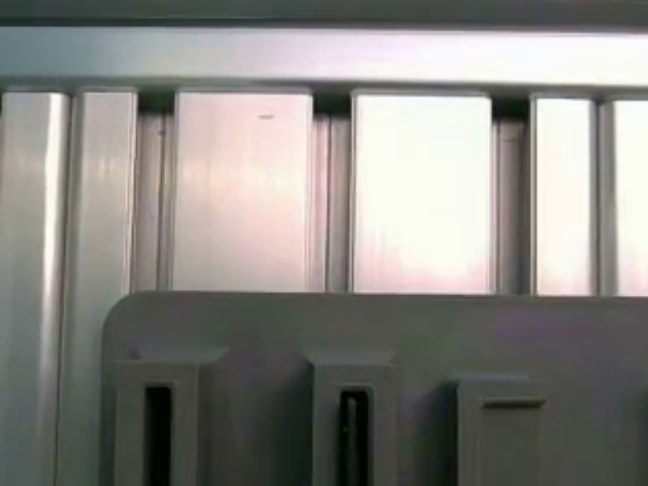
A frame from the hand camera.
| point-to-point distance the surface at [644, 388]–the surface at [488, 71] | 8 cm |
| range the surface at [301, 252] to the surface at [272, 163] | 2 cm |
| the surface at [488, 71] range from camera | 19 cm |
| the surface at [272, 163] distance to camera | 18 cm |
